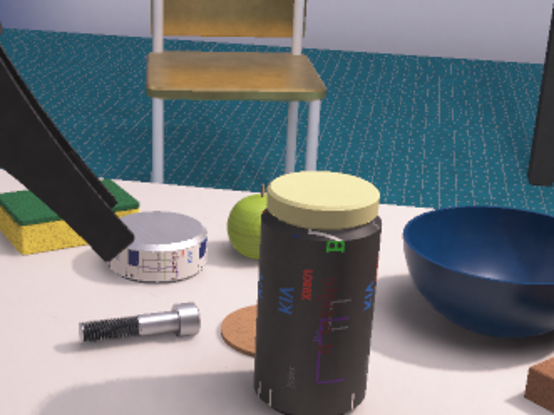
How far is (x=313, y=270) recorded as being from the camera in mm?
618

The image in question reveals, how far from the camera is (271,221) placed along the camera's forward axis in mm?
630

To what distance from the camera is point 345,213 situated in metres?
0.610

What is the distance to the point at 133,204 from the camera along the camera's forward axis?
3.025 ft

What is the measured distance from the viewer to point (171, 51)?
9.319ft

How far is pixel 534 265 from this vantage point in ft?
2.803
